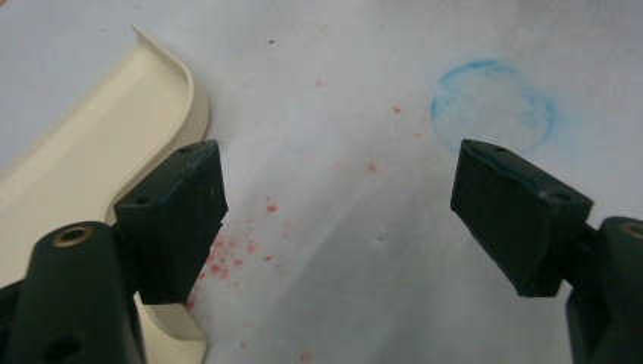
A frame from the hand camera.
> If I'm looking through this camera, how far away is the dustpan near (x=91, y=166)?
Around 17.7 centimetres.
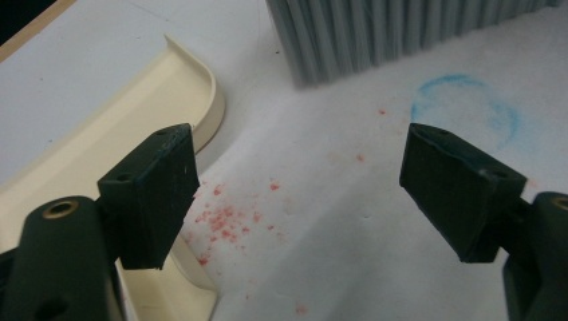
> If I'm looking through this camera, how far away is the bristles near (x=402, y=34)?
Around 16.0 centimetres.
